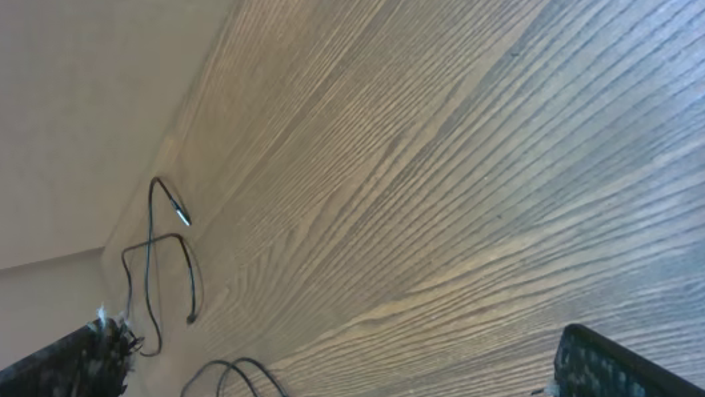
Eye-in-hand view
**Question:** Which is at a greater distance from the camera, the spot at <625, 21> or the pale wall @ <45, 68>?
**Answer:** My answer is the pale wall @ <45, 68>.

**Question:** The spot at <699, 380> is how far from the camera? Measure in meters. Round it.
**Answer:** I'd estimate 0.27 meters.

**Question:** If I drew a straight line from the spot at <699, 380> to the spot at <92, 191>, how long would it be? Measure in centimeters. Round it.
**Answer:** The distance is about 80 centimeters.

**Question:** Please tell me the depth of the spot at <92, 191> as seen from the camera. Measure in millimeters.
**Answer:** Its depth is about 718 millimeters.

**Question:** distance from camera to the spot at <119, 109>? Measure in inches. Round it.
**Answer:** The spot at <119, 109> sits about 22 inches away.

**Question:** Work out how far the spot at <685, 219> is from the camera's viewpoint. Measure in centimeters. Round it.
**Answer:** I'd estimate 26 centimeters.

